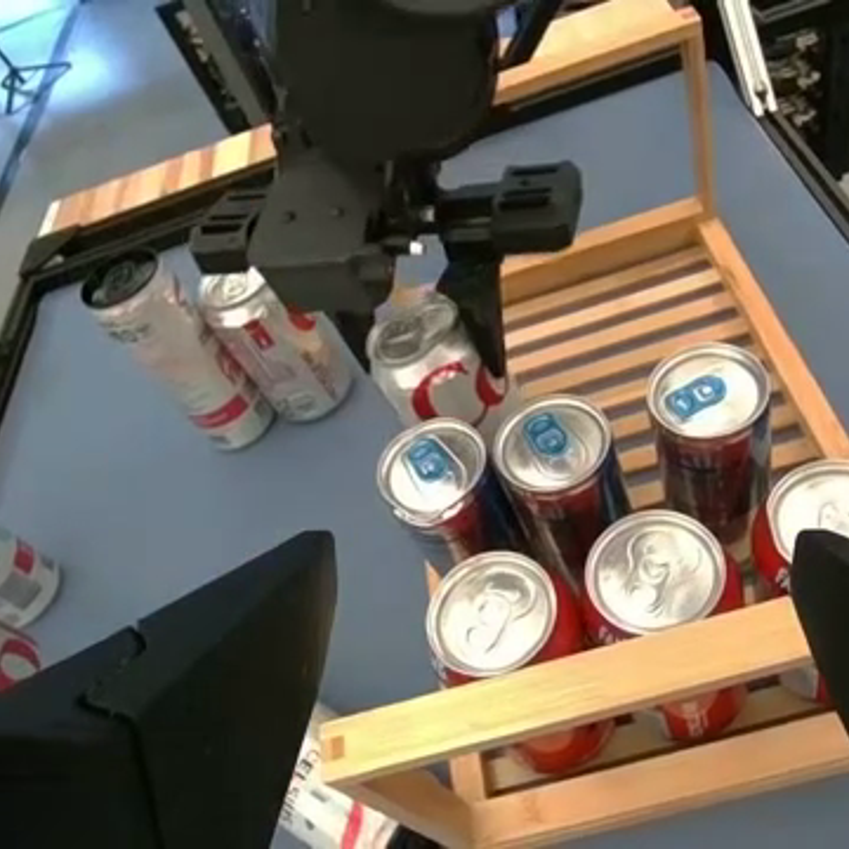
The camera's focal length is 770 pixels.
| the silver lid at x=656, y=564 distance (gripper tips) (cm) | 19.9 |
